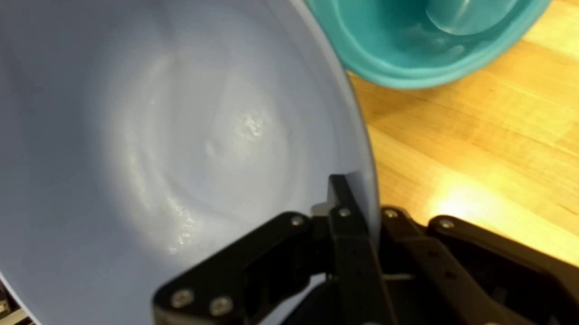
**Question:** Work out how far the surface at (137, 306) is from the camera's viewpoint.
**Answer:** The surface at (137, 306) is at a depth of 23.3 centimetres.

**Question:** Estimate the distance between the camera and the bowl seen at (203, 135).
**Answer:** As far as I can tell, the bowl seen at (203, 135) is 25.0 centimetres from the camera.

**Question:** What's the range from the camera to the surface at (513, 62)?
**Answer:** The z-distance from the camera to the surface at (513, 62) is 23.3 centimetres.

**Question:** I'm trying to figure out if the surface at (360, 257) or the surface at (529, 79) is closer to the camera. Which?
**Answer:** In this photo, of the surface at (360, 257) and the surface at (529, 79), the one closer to the camera is the surface at (360, 257).

